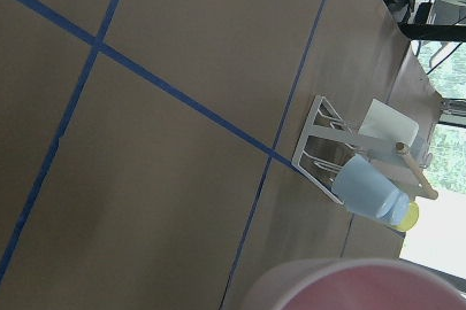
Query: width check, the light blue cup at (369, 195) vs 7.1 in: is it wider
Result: Nope
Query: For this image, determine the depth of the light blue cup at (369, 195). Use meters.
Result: Around 0.825 m.
